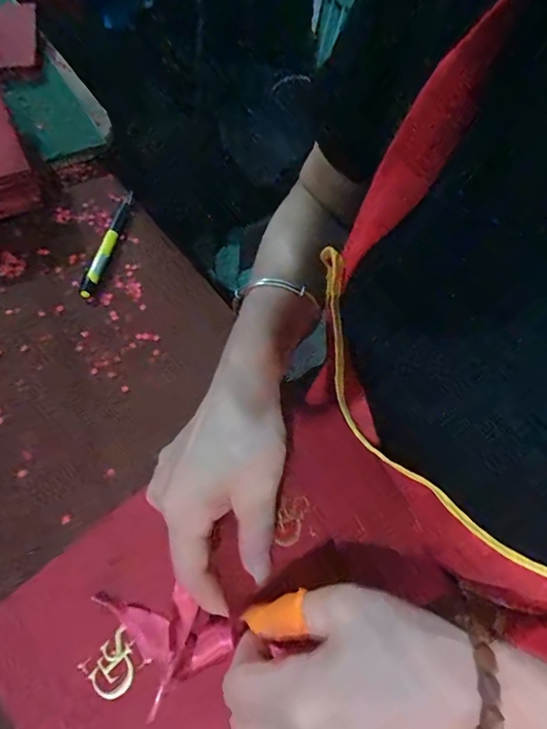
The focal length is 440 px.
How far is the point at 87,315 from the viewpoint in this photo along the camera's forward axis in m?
0.372

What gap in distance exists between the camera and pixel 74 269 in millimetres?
399

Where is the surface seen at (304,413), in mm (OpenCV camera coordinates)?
(20, 32, 282)

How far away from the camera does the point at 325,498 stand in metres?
0.274

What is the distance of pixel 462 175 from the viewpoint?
0.170m

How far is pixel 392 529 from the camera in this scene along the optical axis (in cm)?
26.2

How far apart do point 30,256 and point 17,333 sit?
84mm

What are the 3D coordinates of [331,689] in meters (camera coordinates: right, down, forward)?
(0.022, 0.121, 0.164)

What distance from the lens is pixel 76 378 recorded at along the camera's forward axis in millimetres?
347

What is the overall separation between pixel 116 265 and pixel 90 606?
27.6 centimetres

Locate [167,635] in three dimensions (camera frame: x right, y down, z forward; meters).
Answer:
(-0.060, 0.152, 0.246)

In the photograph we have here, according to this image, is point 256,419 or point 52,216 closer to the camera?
point 256,419

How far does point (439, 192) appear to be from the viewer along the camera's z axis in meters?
0.176

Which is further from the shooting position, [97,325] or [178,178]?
[178,178]

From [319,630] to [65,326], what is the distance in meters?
0.299

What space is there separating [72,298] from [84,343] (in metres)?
0.048

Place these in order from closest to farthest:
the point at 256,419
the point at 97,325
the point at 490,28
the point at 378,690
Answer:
the point at 490,28
the point at 378,690
the point at 256,419
the point at 97,325

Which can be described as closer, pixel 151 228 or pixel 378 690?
pixel 378 690

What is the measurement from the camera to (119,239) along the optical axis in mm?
414

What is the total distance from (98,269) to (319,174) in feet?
0.697

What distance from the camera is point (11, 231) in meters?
0.420

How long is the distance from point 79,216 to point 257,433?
1.076 feet

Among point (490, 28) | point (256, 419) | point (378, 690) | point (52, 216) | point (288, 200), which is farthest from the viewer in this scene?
point (52, 216)
